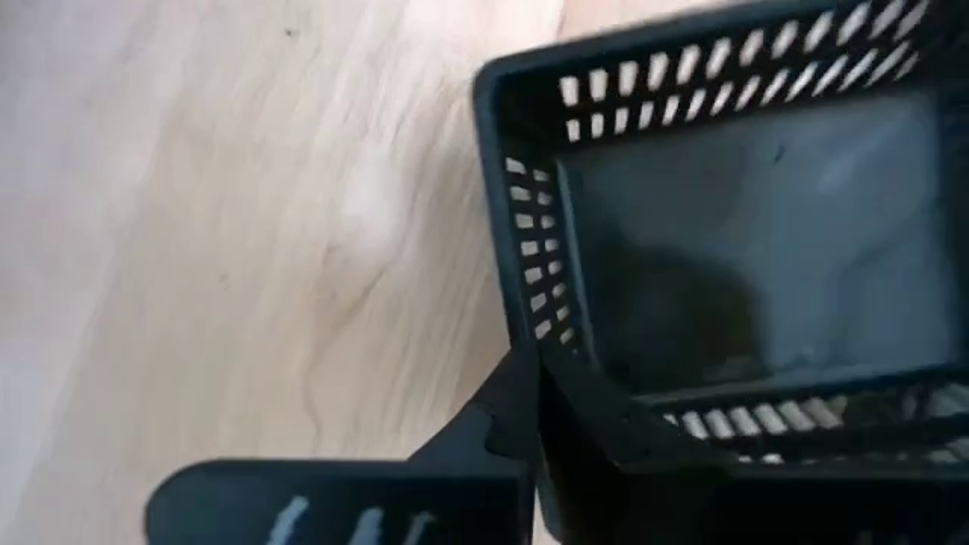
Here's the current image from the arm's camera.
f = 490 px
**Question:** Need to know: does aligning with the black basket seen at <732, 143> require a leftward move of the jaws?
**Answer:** No.

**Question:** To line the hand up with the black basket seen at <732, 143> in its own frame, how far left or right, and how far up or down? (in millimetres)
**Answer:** Right by 68 millimetres, then up by 41 millimetres.

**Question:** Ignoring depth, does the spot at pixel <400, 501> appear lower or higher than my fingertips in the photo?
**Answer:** Lower.

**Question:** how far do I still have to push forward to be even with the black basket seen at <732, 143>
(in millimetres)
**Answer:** ~62 millimetres.

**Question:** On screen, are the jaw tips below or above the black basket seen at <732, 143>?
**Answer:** Below.

